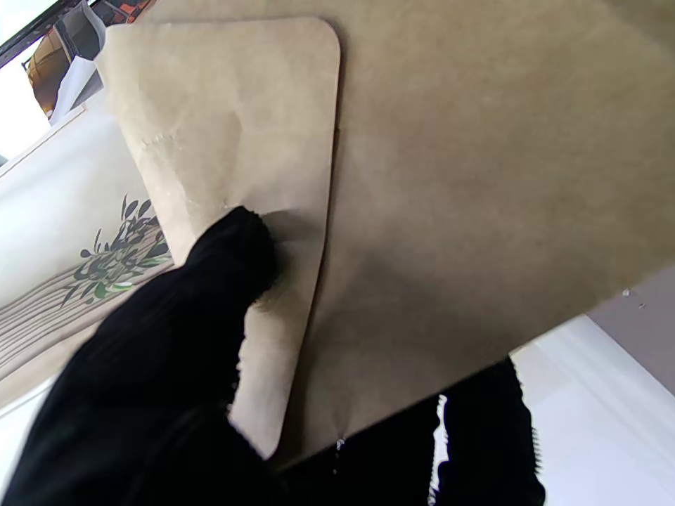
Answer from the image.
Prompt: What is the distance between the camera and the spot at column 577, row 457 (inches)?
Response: Looks like 16 inches.

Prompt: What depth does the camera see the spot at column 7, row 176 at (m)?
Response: About 0.95 metres from the camera.

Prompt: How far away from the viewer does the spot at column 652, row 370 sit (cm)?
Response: Approximately 41 centimetres.

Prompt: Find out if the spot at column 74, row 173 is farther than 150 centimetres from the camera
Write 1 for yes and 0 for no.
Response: 0

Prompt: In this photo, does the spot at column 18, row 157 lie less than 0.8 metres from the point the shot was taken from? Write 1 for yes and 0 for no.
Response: 0

